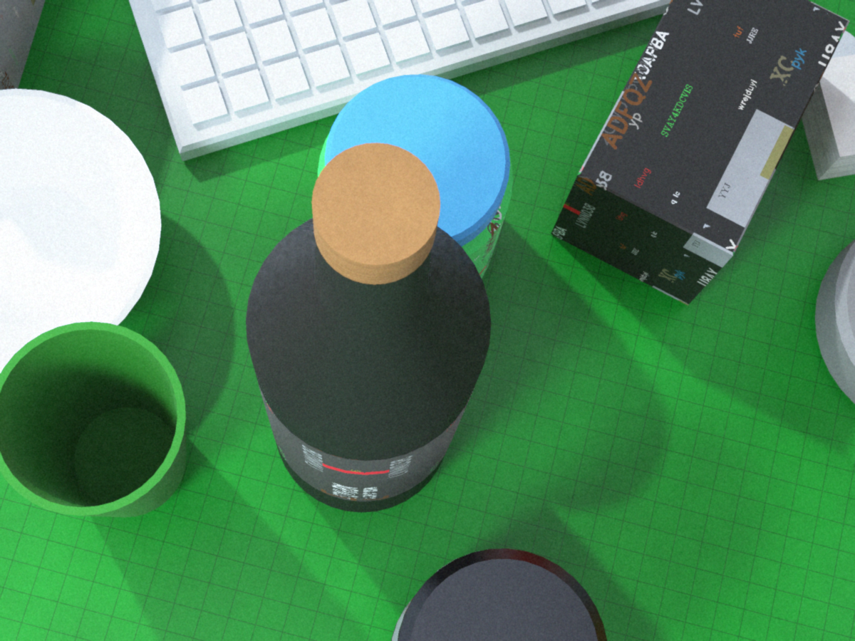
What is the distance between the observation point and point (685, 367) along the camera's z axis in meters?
0.65

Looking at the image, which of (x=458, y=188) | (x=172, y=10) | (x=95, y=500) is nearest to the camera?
(x=458, y=188)

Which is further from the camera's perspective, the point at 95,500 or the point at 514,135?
the point at 514,135

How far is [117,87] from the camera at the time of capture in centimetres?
66.3

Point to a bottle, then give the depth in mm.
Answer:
(368, 333), 398 mm

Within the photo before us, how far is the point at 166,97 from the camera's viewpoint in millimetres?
648

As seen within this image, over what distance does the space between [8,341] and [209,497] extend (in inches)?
4.27

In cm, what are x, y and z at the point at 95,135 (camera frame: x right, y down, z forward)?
(-14.2, -7.9, 62.3)

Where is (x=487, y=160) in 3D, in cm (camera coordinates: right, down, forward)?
(2.3, -6.1, 55.5)

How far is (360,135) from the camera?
1.820 ft

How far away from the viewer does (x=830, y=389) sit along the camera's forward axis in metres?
0.65

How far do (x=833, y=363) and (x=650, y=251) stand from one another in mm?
98

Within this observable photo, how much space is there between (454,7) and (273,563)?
0.26 m

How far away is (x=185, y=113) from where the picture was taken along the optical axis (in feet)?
2.12

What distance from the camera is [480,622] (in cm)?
50.5

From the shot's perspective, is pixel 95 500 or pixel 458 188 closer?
pixel 458 188

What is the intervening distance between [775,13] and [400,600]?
0.951 feet

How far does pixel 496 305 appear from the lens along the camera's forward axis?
0.65 metres
